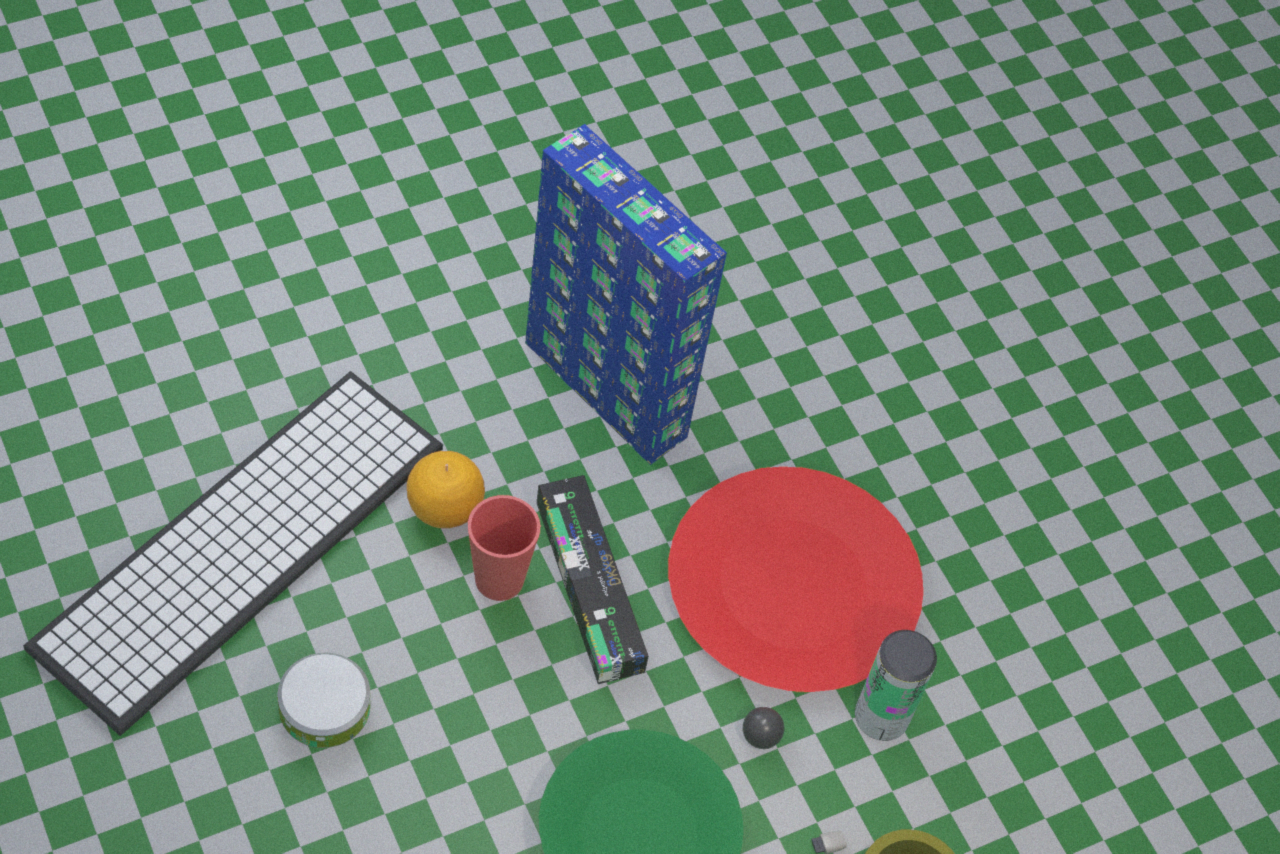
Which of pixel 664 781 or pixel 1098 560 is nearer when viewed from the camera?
pixel 664 781

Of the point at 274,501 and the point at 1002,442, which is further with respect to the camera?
the point at 1002,442

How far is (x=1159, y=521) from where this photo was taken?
225.2 centimetres

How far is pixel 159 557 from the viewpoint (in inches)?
82.54

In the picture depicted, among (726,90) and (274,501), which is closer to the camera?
(274,501)

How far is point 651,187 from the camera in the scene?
79.70 inches

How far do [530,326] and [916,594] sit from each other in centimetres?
48.4

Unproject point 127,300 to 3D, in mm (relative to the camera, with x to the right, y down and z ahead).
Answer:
(-535, -132, 2278)

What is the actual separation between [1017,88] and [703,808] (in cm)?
100.8

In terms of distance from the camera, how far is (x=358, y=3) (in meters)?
2.539

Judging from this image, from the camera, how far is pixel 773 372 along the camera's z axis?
7.572 ft

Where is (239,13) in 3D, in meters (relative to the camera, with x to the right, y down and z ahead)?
(-0.461, -0.476, 2.513)

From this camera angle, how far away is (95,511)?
2.137 m

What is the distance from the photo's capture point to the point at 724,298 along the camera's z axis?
235.5 cm

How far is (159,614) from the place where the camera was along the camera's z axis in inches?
81.23

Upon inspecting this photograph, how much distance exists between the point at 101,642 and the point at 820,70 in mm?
1075

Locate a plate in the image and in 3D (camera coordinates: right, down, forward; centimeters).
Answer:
[794, 577], at (15.4, 15.0, 216.8)

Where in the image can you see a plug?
[829,842]

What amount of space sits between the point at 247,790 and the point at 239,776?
1.6 centimetres
